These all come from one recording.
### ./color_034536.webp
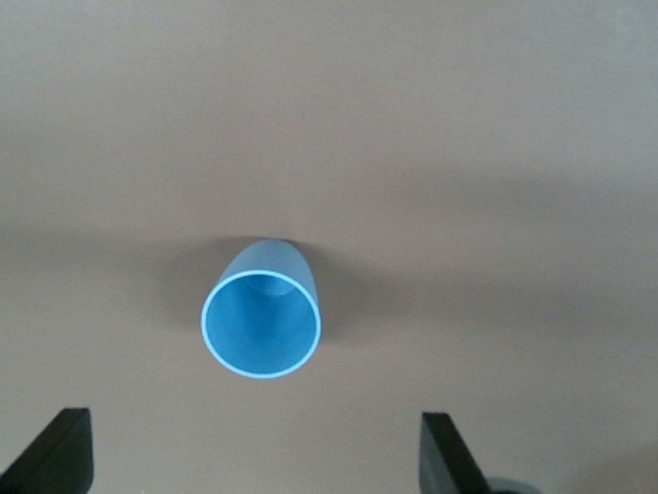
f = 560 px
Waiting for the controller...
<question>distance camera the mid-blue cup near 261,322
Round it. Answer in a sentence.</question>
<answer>The mid-blue cup near 261,322 sits about 44 centimeters away.</answer>
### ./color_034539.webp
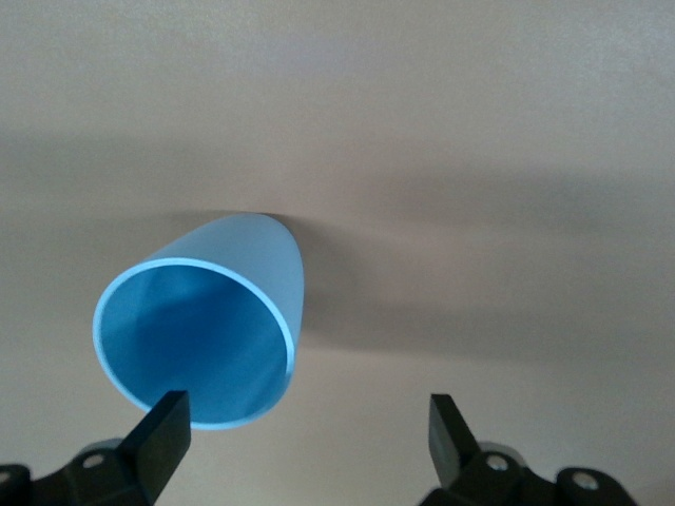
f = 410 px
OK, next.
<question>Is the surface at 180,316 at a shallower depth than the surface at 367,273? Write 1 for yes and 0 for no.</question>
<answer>1</answer>
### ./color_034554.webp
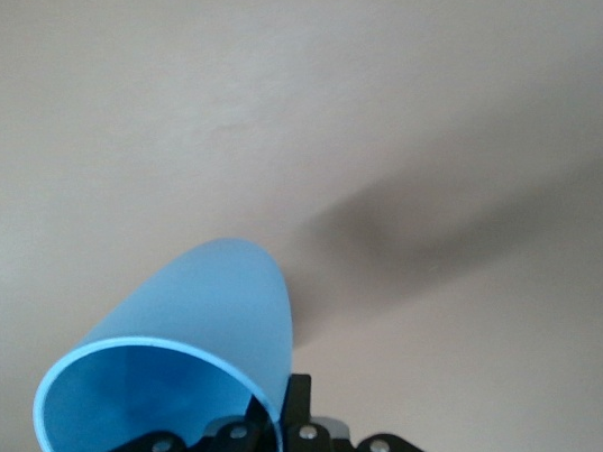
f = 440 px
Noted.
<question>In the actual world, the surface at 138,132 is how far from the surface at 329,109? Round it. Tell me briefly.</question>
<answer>approx 16 centimeters</answer>
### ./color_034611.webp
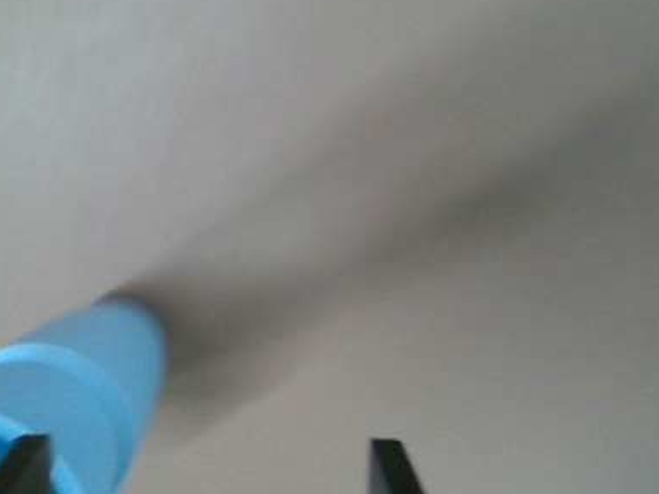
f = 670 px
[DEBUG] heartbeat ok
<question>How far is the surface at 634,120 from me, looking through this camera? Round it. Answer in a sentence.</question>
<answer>That's 35 centimeters.</answer>
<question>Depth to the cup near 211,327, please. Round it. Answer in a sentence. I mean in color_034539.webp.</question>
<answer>I'd estimate 22 centimeters.</answer>
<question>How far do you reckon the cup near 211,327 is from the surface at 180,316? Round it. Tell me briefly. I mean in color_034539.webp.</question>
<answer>2 centimeters or so.</answer>
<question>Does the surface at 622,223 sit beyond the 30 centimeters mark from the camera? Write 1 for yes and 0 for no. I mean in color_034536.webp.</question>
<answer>1</answer>
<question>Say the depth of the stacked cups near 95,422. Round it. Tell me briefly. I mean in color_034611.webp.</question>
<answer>Depth: 24 centimeters.</answer>
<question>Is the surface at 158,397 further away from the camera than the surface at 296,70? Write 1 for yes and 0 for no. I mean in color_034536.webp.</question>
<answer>1</answer>
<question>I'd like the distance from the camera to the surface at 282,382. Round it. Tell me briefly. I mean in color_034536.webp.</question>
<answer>50 centimeters.</answer>
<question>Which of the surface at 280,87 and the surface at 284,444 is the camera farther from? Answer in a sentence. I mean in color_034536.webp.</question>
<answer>The more distant is the surface at 284,444.</answer>
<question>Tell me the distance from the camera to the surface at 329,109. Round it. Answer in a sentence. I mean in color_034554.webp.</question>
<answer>The camera is 35 centimeters from the surface at 329,109.</answer>
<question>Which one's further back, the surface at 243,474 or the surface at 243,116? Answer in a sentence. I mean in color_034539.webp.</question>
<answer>It's the surface at 243,474.</answer>
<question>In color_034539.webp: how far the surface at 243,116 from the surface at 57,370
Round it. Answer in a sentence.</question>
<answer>That's roughly 23 centimeters.</answer>
